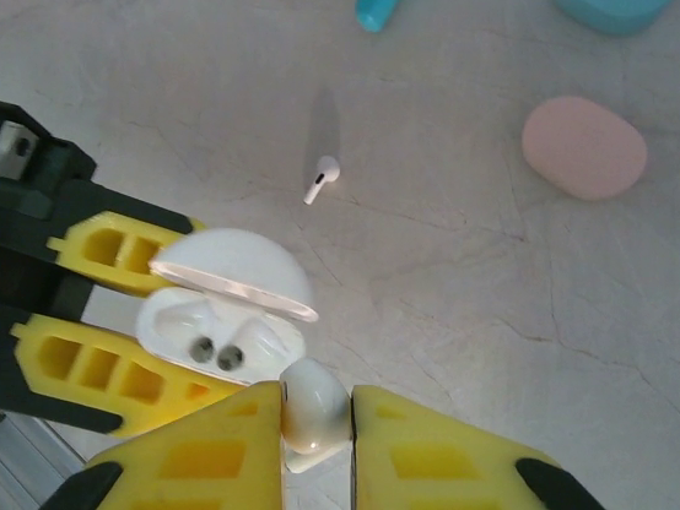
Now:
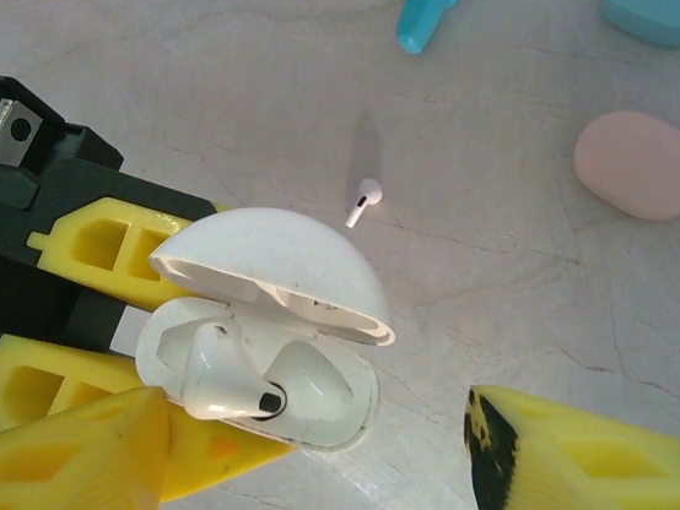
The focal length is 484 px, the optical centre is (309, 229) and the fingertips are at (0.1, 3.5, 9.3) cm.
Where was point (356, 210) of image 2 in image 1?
[314, 187]
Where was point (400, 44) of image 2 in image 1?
[360, 22]
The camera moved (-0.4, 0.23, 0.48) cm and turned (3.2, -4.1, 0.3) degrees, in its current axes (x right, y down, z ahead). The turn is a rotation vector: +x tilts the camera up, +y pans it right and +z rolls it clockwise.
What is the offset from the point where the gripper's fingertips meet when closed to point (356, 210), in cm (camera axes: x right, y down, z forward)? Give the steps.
In image 1: (314, 187)
Lens distortion: small
Corrected for the turn = (314, 187) rotated by (-3.2, 4.1, -0.3) degrees = (349, 214)
Shift in x = 349 − 356 = -7 px, too small to triangulate
Depth ≈ 29.4 cm
Right of the camera = (x − centre x) × depth ÷ focal length = (356 − 309) × 29.4 ÷ 484 = 2.9 cm
Down from the camera = (y − centre y) × depth ÷ focal length = (210 − 229) × 29.4 ÷ 484 = -1.2 cm
Offset = (right, down, depth) − fingertips = (2.9, -1.2, 29.4) − (0.1, 3.5, 9.3) = (2.8, -4.7, 20.1) cm
Between the fingers? no
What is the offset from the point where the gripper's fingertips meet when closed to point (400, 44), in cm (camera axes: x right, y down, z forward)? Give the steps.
In image 1: (360, 22)
Lens distortion: small
Corrected for the turn = (360, 22) rotated by (-3.2, 4.1, -0.3) degrees = (393, 51)
Shift in x = 393 − 400 = -7 px, too small to triangulate
Depth ≈ 29.5 cm
Right of the camera = (x − centre x) × depth ÷ focal length = (400 − 309) × 29.5 ÷ 484 = 5.5 cm
Down from the camera = (y − centre y) × depth ÷ focal length = (44 − 229) × 29.5 ÷ 484 = -11.3 cm
Offset = (right, down, depth) − fingertips = (5.5, -11.3, 29.5) − (0.1, 3.5, 9.3) = (5.4, -14.8, 20.2) cm
Between the fingers? no
